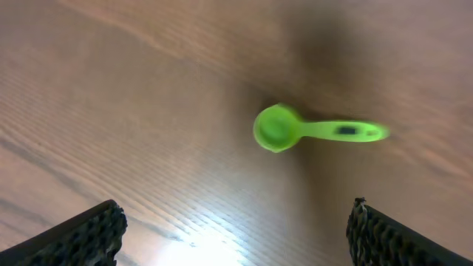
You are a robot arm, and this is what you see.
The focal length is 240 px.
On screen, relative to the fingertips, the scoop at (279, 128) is higher.
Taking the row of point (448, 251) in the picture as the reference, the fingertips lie above it.
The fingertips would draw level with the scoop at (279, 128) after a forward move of 6 inches.
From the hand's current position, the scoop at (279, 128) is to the right.
